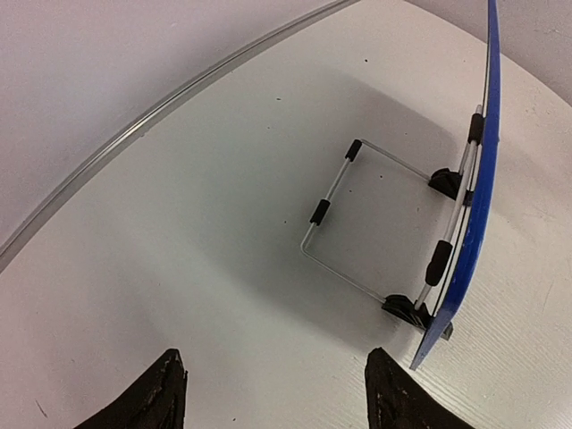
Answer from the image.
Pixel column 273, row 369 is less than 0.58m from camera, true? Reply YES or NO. YES
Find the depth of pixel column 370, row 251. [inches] 11.6in
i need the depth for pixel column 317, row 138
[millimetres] 361mm
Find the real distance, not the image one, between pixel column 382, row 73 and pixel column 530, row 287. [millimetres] 363mm
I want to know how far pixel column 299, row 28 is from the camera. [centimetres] 48.8cm
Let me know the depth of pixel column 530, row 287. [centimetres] 26.4cm
